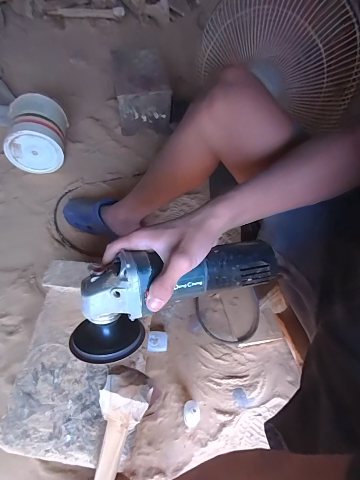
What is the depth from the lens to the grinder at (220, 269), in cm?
33.9
